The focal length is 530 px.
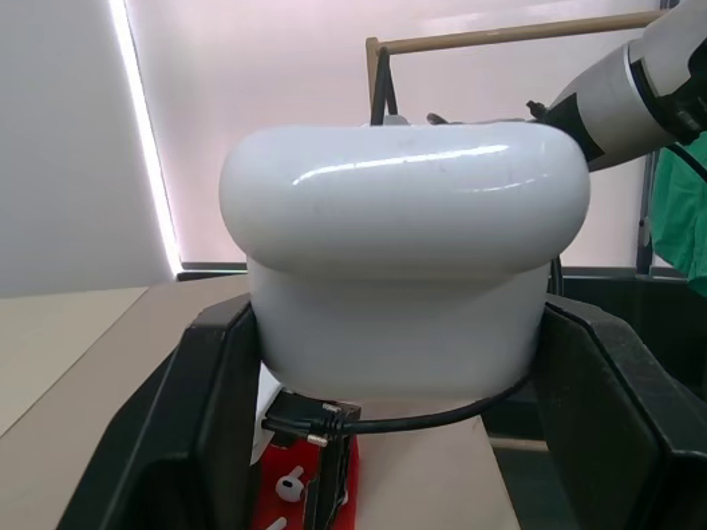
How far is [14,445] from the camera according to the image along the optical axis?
0.381 meters

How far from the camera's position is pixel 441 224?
2.85 inches

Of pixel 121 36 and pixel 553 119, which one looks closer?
pixel 553 119

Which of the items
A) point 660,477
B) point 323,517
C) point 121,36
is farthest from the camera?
point 121,36

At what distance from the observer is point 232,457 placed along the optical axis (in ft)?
0.238

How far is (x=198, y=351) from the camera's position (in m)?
0.075

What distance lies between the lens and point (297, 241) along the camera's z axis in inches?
2.95

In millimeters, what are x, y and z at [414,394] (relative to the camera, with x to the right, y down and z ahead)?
(11, 23, 93)

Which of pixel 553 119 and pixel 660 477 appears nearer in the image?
pixel 660 477

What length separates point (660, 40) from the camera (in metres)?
0.283

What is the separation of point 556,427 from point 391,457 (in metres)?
0.262

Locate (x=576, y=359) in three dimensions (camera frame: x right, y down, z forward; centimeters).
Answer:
(3.4, 1.4, 8.0)

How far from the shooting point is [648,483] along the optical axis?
0.061 metres

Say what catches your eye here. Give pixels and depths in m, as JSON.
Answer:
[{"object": "case", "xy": [402, 268], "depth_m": 0.077}]

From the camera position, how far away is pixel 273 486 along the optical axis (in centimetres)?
31.5

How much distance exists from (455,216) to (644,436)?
35 mm

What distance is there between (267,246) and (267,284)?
0.011 meters

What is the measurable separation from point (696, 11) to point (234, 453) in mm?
309
